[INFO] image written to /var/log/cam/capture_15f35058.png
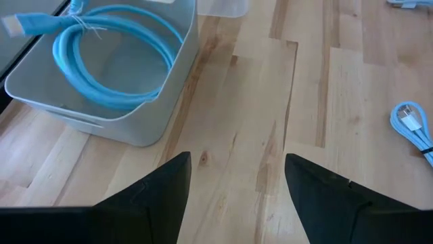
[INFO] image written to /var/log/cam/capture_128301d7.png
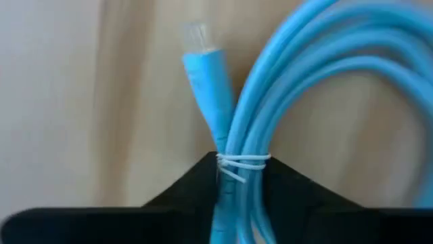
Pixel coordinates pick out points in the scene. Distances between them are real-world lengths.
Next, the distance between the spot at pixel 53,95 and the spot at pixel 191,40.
68 millimetres
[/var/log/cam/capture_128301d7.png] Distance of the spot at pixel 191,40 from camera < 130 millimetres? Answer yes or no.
yes
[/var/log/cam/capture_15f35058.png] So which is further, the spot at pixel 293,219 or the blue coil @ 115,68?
the blue coil @ 115,68
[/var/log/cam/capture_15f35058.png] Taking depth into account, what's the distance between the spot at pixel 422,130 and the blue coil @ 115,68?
373 millimetres
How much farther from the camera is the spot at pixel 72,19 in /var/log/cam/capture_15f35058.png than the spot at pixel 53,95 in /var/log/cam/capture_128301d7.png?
141 millimetres
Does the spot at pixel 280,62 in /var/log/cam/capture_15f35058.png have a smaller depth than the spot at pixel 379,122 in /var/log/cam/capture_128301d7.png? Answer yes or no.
no
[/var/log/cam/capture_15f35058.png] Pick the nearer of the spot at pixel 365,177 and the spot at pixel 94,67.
the spot at pixel 365,177
